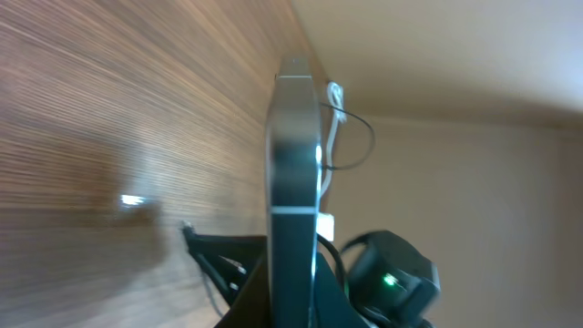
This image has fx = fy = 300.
Between the spot at (467, 213) and the spot at (143, 131), which is further from where the shot was taken? Tell me briefly. I think the spot at (467, 213).
Distance of the spot at (48, 25) from the lens (centimetres)? Tell me briefly. It's 19.0 cm away.
Depth to the spot at (29, 212), please. (in centimetres) Tell me briefly. Around 19.3 cm.
